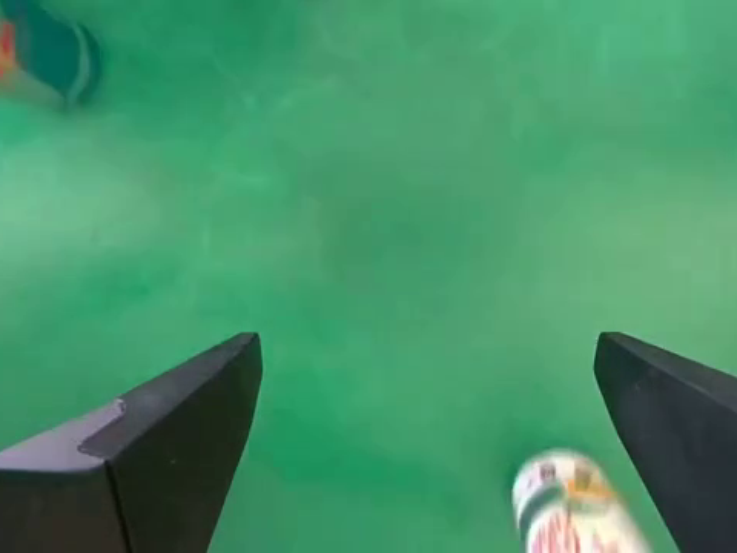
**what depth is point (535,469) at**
approximately 28.3 cm

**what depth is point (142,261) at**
approximately 29.8 cm

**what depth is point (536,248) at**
approximately 26.9 cm

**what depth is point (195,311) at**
approximately 30.0 cm

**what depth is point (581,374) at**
approximately 27.9 cm

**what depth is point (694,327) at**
approximately 26.7 cm

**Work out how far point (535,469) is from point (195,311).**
approximately 21.9 cm

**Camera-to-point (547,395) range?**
approximately 28.4 cm

